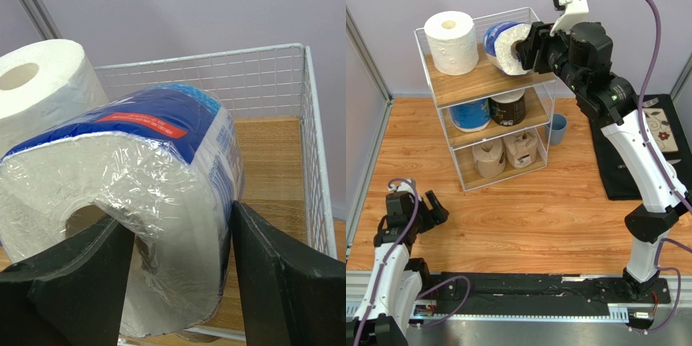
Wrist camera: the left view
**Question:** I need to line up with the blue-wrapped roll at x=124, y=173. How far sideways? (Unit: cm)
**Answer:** Left by 2.0 centimeters

